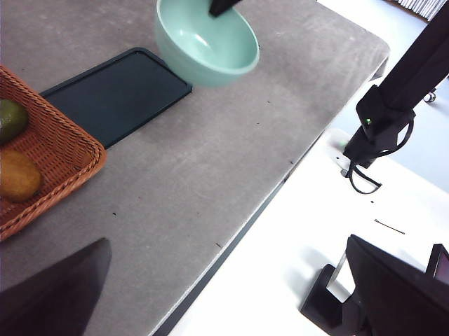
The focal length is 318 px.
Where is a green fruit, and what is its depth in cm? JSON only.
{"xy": [11, 119], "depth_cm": 45.5}
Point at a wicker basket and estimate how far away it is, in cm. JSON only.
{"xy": [63, 150], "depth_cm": 47.8}
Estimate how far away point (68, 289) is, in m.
0.095
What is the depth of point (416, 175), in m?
0.632
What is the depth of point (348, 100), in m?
0.739
